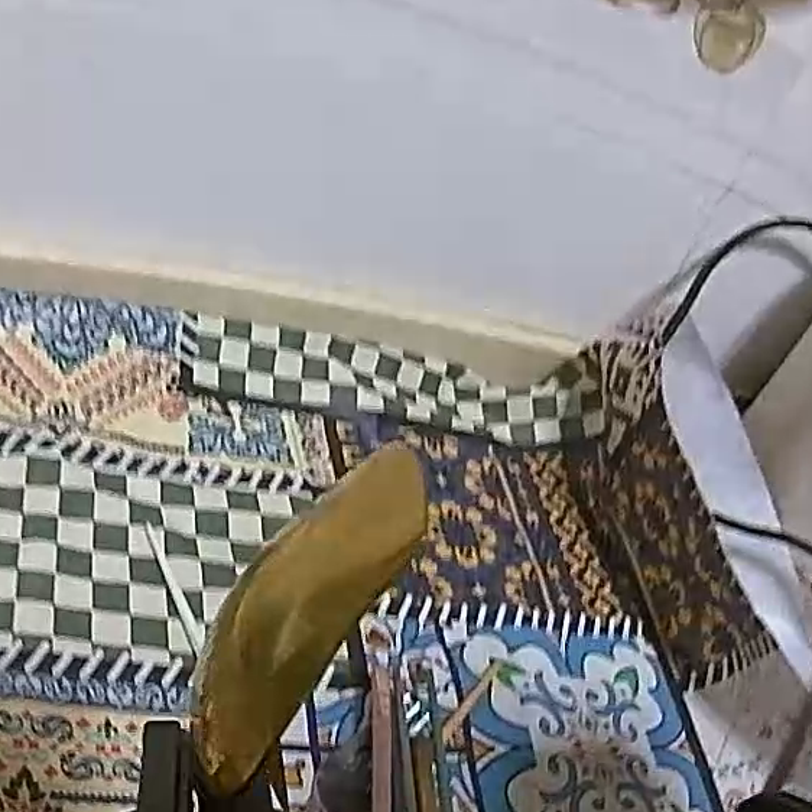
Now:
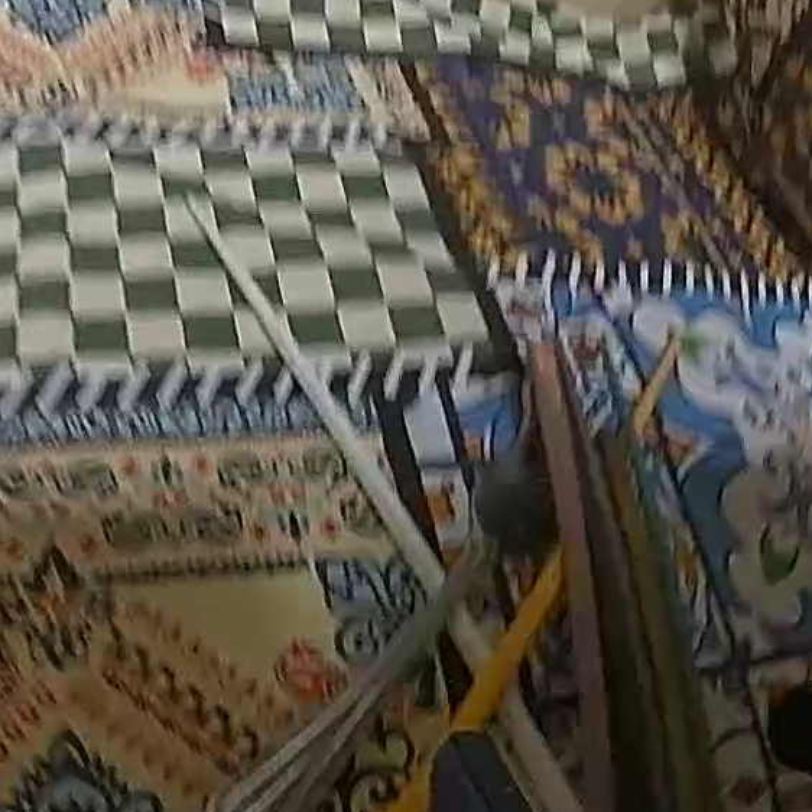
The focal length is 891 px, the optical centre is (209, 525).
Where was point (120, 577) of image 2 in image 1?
[68, 796]
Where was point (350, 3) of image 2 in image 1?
[295, 362]
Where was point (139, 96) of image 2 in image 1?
[121, 427]
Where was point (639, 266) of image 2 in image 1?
[479, 606]
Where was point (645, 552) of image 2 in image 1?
out of view
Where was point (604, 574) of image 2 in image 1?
out of view
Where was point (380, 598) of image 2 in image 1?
out of view
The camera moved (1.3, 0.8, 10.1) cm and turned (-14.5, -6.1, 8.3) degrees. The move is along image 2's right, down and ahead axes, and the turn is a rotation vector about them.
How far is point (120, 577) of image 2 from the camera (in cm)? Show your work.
In image 1: (68, 796)
Lens distortion: too large to triangulate
Depth by eye ≈ 20.4 cm
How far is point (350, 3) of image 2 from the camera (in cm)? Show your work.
In image 1: (295, 362)
Lens distortion: too large to triangulate
Depth by eye ≈ 31.5 cm
